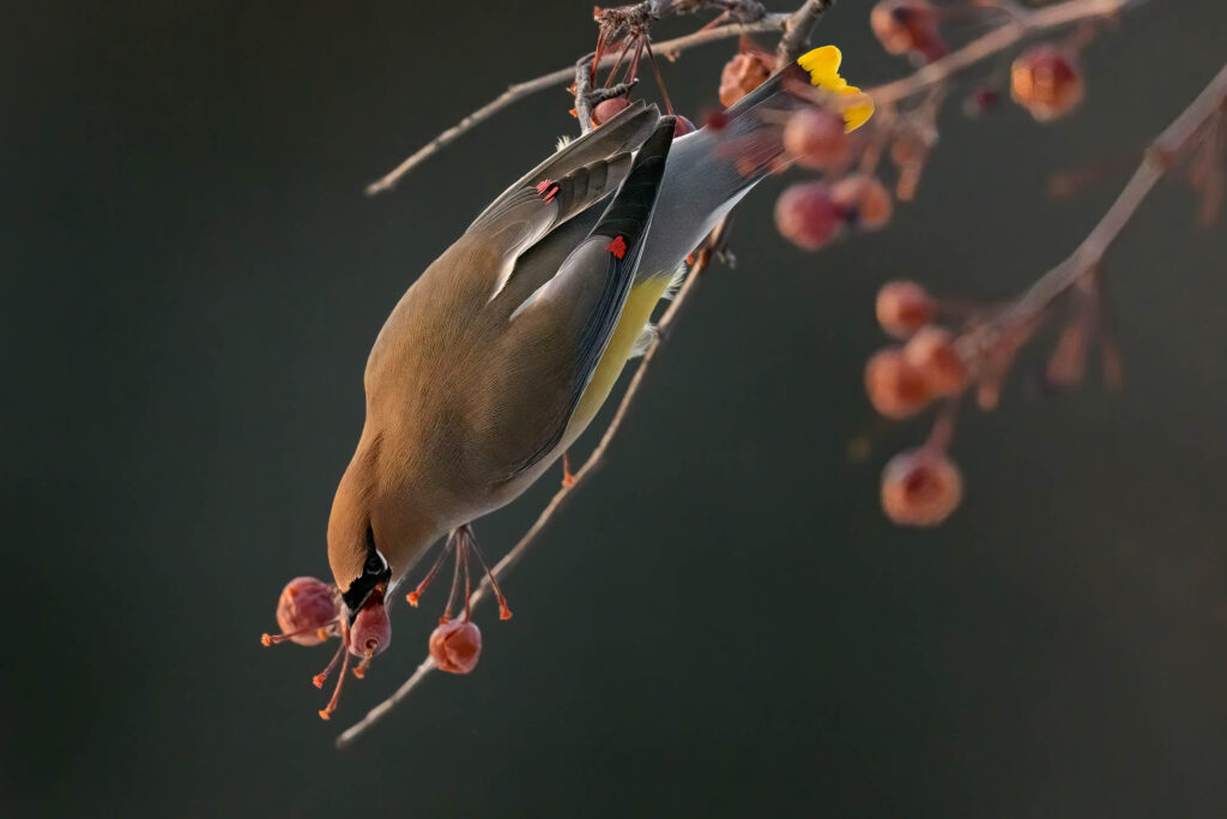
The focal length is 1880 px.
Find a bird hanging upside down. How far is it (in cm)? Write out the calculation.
Location: (535, 336)
Endpoints: (300, 640), (829, 46)
Apparent size = sqrt((829 - 300)^2 + (640 - 46)^2) = 795 px
Physical size: about 17.8 cm
Depth = focal length * physical size / apparent size = 1880 * 17.8 / 795 = 42.1 cm
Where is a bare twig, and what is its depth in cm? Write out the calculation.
Location: (562, 80)
Endpoints: (367, 187), (786, 13)
Apparent size = sqrt((786 - 367)^2 + (187 - 13)^2) = 454 px
Physical size: about 8.7 cm
Depth = focal length * physical size / apparent size = 1880 * 8.7 / 454 = 36.0 cm
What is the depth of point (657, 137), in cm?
39.4
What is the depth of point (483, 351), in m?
0.42
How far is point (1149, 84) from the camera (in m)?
0.56
